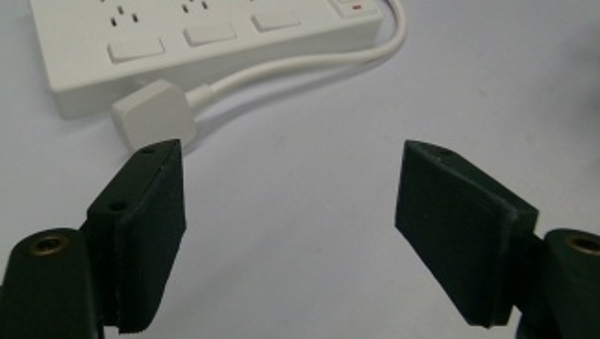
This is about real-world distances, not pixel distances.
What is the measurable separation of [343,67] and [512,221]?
21.5cm

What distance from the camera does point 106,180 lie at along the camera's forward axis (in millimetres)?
200

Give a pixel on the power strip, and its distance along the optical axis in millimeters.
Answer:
(206, 15), 242 millimeters

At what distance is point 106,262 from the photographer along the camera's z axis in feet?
0.23

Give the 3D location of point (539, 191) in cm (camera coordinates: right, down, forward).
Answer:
(14.4, 1.3, 25.4)

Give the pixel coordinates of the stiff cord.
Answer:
(289, 65)

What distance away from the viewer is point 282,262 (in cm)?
19.8

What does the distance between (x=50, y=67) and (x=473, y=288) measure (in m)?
0.22

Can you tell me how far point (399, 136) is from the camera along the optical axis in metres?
0.25

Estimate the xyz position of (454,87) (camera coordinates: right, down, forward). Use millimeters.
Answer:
(106, -57, 288)

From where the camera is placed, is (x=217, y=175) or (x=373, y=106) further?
(x=373, y=106)

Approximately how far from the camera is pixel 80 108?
8.30 inches

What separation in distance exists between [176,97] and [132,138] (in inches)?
1.19

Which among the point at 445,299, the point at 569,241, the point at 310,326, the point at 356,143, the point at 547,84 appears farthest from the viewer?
the point at 547,84

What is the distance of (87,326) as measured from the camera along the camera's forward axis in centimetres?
5.2

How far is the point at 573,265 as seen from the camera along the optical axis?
6.9cm

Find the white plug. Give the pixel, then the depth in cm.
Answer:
(152,113), 19.5 cm

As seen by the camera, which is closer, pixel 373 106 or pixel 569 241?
pixel 569 241

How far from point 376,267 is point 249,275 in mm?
65

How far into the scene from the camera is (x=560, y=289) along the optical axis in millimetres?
68
